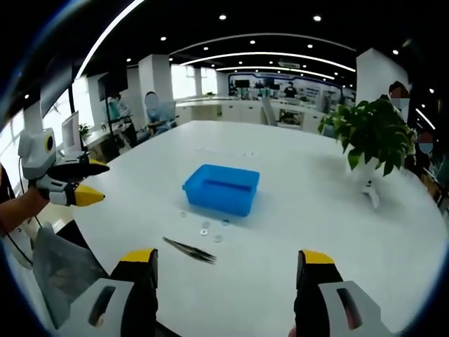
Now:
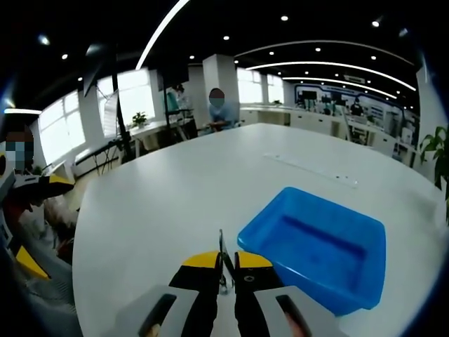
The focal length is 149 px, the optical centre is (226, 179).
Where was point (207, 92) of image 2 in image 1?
[142, 94]
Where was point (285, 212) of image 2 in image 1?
[206, 177]
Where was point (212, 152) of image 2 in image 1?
[158, 153]
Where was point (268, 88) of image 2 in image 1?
[201, 81]
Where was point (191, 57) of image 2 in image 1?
[128, 59]
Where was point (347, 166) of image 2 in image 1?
[256, 145]
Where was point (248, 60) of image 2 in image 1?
[182, 56]
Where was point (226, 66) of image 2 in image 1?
[161, 65]
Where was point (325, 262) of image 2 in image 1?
[231, 196]
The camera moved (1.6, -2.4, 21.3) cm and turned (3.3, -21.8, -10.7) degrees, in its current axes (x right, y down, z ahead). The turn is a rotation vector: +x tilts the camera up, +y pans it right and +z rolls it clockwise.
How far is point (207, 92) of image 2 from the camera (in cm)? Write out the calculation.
In image 1: (142, 94)
Lens distortion: too large to triangulate
Depth ~ 374.8 cm
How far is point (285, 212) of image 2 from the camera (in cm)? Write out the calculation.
In image 1: (206, 177)
Lens distortion: too large to triangulate
Depth ~ 20.9 cm
